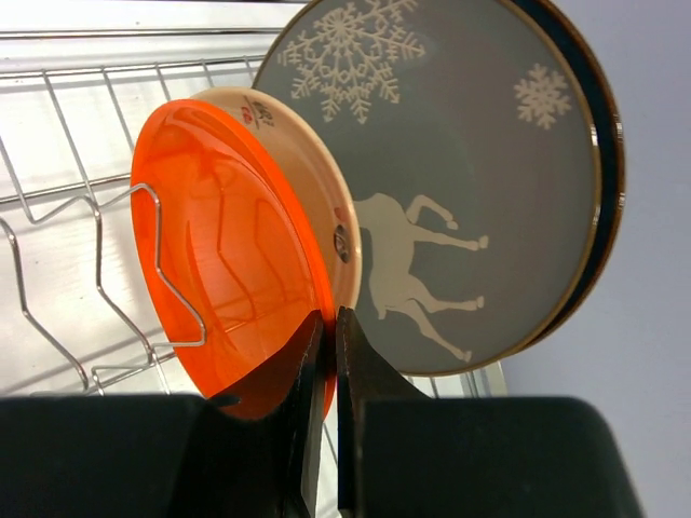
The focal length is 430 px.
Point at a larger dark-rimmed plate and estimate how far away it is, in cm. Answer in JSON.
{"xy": [614, 183], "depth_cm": 16.9}
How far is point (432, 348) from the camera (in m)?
0.24
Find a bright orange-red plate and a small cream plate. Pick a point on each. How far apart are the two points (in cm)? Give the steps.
Bright orange-red plate: at (228, 271), depth ~ 19.6 cm
Small cream plate: at (329, 194), depth ~ 19.3 cm
Offset in the image plane ~ 5.8 cm
Depth offset = 19.6 - 19.3 = 0.3 cm
Straight-line distance = sqrt(offset in the image plane**2 + depth offset**2) = sqrt(5.8**2 + 0.3**2) = 5.8 cm
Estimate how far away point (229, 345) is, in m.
0.21
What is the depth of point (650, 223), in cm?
31.6
